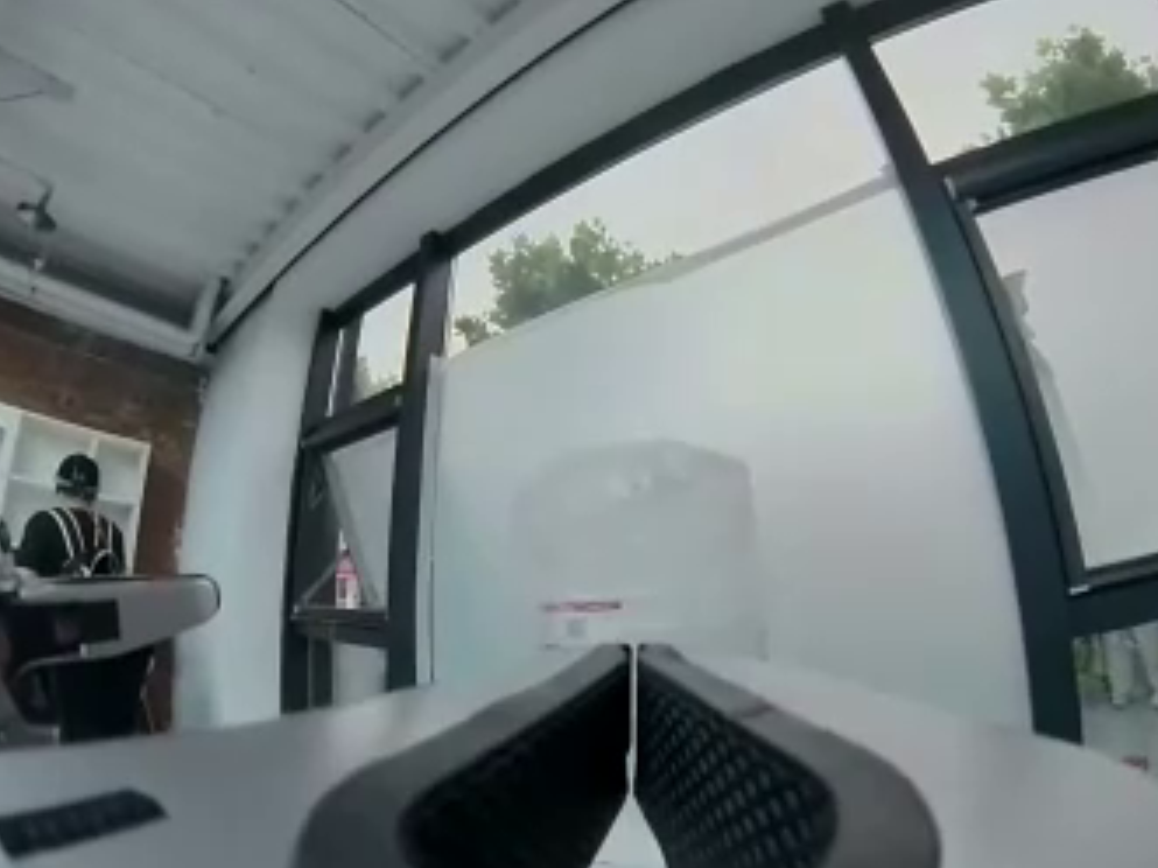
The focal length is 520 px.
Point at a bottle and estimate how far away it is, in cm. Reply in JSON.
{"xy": [634, 516], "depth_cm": 49.6}
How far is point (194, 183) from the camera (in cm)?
184.6
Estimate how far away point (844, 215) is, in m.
1.14
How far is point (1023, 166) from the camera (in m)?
0.86
